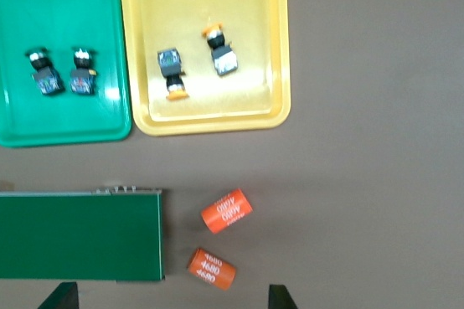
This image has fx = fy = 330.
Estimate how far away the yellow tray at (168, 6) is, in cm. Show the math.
Actual size ≈ 27.1 cm
Edges: (127, 54), (288, 48)
Size in pixels = √((288 - 127)² + (54 - 48)²) = 161 px
Distance from the camera = focal length × actual size / size in pixels = 330 × 27.1 / 161 = 55.5 cm
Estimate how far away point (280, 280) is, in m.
0.609
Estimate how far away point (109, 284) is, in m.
0.627
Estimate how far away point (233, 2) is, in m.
0.541
